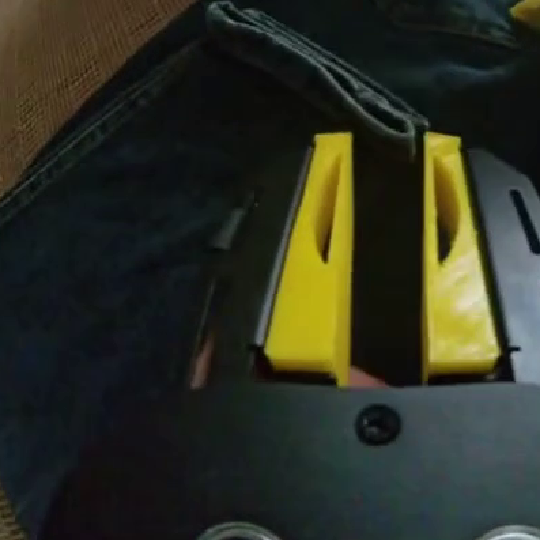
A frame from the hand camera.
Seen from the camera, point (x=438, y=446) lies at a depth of 0.052 m.
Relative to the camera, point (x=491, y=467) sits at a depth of 0.048 m.
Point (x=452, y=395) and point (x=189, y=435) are 0.041 m apart.
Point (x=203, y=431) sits 0.063 m from the camera.
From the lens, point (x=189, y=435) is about 0.063 m away.
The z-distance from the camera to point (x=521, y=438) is 0.049 m.
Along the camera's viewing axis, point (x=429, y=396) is 0.056 m out.
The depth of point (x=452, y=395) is 0.055 m.
